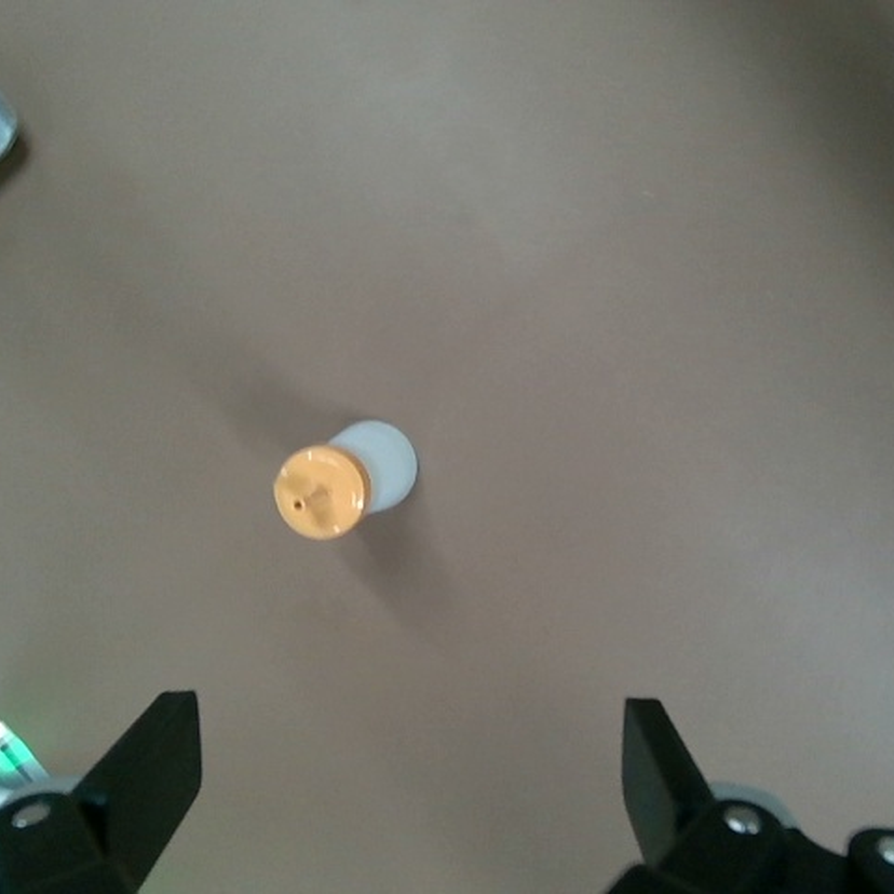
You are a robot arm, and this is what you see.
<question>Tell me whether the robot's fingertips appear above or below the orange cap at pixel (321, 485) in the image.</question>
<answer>Below</answer>
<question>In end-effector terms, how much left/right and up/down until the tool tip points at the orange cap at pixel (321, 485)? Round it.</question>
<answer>7 cm to the left; 1 cm up</answer>
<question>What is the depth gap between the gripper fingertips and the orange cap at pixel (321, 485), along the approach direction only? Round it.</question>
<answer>Approx. 24 cm</answer>
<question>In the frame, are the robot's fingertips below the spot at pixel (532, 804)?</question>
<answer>No</answer>
